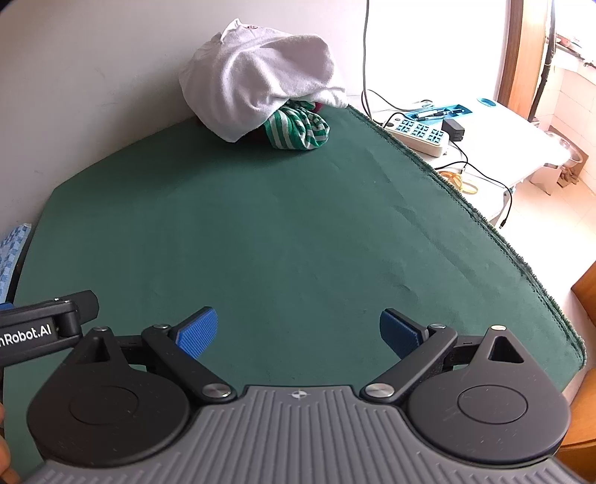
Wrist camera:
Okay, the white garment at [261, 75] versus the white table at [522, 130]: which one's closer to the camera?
the white garment
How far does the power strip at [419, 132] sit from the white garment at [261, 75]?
41.8 cm
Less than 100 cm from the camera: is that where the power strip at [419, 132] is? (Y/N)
Y
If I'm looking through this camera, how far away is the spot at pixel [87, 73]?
40.2 cm
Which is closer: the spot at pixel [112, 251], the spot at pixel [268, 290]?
the spot at pixel [268, 290]
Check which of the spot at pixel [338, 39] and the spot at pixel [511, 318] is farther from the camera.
the spot at pixel [338, 39]
